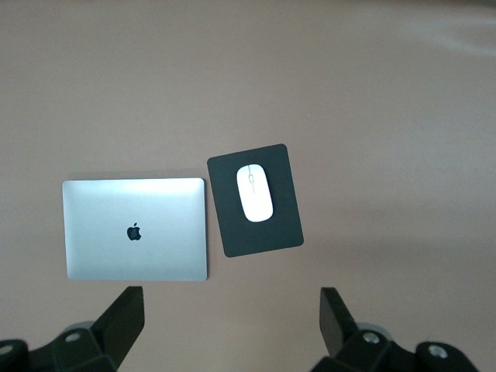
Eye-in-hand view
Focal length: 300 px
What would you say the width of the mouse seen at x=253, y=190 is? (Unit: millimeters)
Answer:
Approx. 59 mm
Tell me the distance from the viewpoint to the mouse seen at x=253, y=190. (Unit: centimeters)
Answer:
Approx. 59.1 cm
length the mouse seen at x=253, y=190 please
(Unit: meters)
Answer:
Approx. 0.114 m
